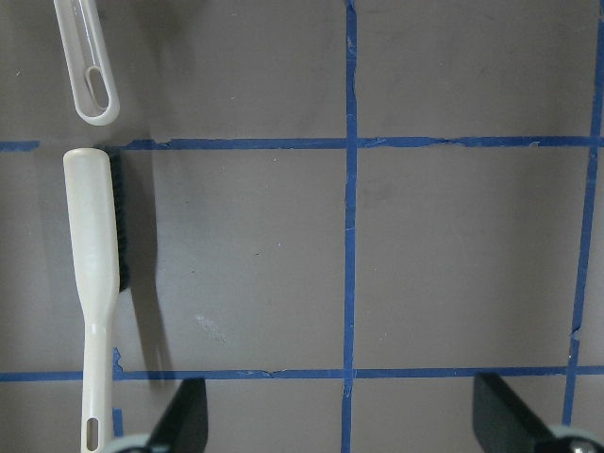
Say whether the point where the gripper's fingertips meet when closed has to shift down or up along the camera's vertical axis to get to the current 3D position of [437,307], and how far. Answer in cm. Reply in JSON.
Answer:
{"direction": "down", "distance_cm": 2.5}

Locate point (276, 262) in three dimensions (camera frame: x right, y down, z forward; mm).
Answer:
(-28, 37, 442)

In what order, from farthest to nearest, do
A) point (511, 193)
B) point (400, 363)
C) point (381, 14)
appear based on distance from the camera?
point (400, 363) → point (511, 193) → point (381, 14)

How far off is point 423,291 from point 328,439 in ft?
0.627

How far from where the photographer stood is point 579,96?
0.417m

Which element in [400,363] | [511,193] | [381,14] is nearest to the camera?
[381,14]

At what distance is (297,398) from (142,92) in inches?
13.60

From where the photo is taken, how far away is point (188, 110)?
1.370 ft

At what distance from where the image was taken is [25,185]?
42.8cm

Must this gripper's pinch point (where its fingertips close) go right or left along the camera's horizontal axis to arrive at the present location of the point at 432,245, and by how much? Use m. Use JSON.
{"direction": "right", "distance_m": 0.117}

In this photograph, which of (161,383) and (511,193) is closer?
(511,193)

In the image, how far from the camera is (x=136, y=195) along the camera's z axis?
0.430 m

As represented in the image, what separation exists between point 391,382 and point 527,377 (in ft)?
0.474

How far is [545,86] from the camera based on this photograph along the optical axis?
0.415 m

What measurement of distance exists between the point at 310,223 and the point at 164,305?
0.171 meters

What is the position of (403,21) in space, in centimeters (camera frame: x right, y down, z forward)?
(9.2, -19.0, 40.6)

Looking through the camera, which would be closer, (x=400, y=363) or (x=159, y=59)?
(x=159, y=59)

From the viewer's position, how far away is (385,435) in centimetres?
47.4

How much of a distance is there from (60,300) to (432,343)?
0.385m

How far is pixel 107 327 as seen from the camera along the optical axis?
396 mm

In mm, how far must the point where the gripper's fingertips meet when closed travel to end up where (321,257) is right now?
282

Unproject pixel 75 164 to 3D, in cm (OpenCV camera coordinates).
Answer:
(-19.3, -5.2, 37.0)

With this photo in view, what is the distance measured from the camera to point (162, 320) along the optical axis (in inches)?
17.74

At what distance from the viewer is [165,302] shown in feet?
1.468

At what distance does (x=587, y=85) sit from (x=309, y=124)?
0.877ft

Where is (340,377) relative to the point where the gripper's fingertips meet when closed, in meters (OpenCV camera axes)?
(0.026, 0.102, 0.302)

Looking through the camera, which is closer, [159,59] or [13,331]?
[159,59]
